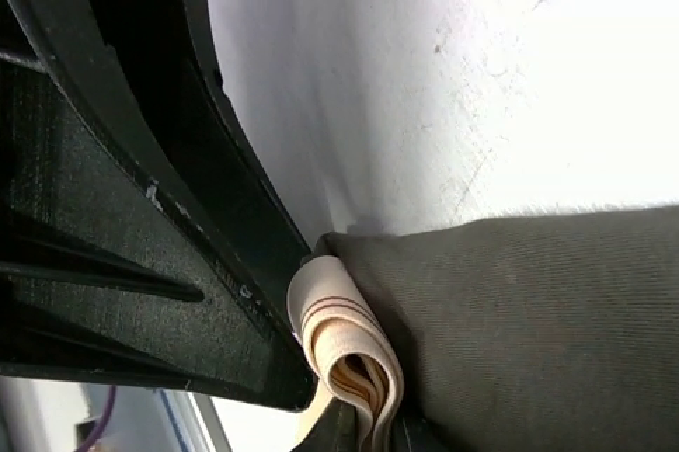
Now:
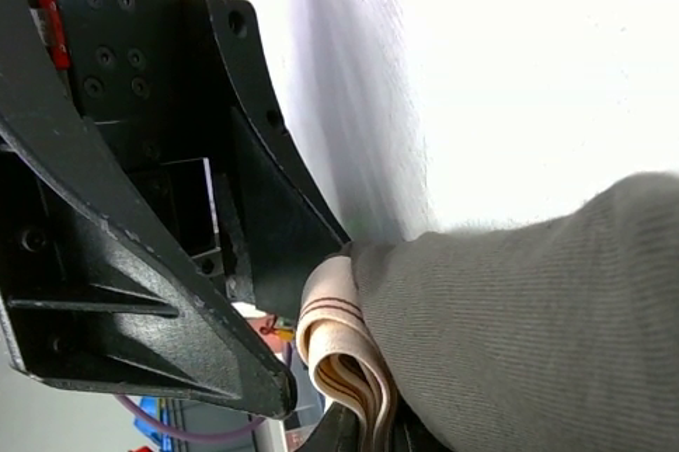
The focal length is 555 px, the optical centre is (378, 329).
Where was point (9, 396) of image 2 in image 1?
out of view
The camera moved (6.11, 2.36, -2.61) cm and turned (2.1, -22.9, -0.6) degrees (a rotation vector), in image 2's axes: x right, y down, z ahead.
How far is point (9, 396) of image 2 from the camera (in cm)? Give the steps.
Same point in image 1: out of view, so can't triangulate
Estimated depth ≈ 240.1 cm
